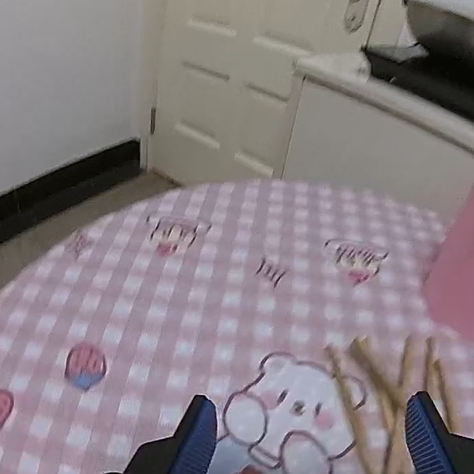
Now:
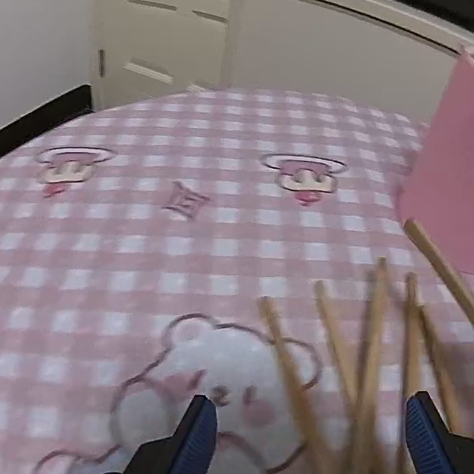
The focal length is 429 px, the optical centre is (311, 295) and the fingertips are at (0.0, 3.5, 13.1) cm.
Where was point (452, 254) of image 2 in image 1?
[461, 325]
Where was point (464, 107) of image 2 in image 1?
out of view
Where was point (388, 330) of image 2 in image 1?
[414, 374]
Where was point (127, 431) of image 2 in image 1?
[235, 426]
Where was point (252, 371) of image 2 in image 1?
[320, 393]
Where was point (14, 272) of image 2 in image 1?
[138, 307]
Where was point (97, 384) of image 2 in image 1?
[211, 393]
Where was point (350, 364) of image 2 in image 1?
[387, 394]
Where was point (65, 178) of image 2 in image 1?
[173, 241]
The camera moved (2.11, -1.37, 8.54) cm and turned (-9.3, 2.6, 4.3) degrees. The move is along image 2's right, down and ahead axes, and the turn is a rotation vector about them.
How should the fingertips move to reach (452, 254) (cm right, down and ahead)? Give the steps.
Match in image 1: (461, 325)
Lens distortion: too large to triangulate
Depth by eye: about 23.1 cm
Right of the camera: about 7.9 cm
Down from the camera: about -2.3 cm
From the fingertips = (right, down, depth) - fingertips = (7.9, -2.3, 23.1) - (0.0, 3.5, 13.1) = (7.9, -5.8, 10.0) cm
If I closed now, would that point be between the fingertips? no
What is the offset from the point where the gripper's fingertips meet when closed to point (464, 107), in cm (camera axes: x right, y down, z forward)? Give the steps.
Match in image 1: out of view, so can't triangulate
Depth by eye: about 18.2 cm
Right of the camera: about 7.3 cm
Down from the camera: about -9.0 cm
From the fingertips = (right, down, depth) - fingertips = (7.3, -9.0, 18.2) - (0.0, 3.5, 13.1) = (7.3, -12.5, 5.1) cm
If I closed now, would that point be between the fingertips? no
